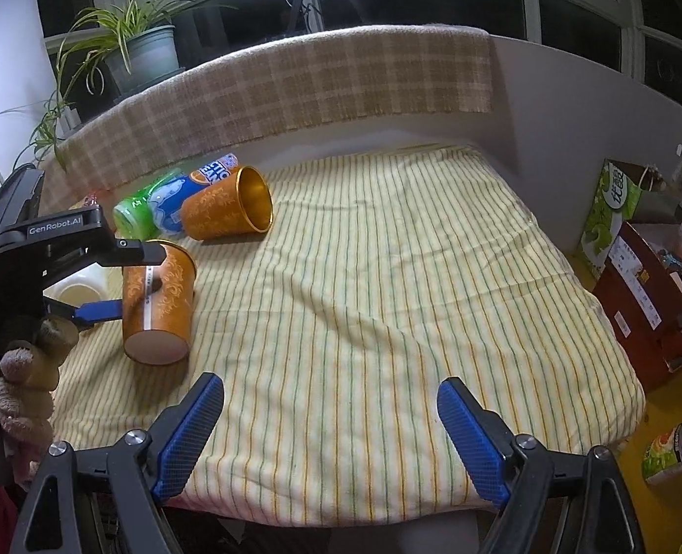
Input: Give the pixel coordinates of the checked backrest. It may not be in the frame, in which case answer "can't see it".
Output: column 301, row 83
